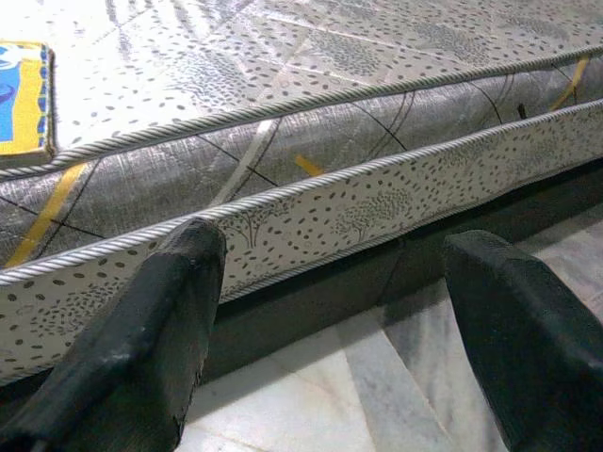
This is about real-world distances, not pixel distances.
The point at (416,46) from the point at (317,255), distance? My estimate is 0.279 m.
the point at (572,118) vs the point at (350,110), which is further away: The point at (572,118) is further away.
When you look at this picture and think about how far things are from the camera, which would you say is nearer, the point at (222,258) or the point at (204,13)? The point at (222,258) is nearer.
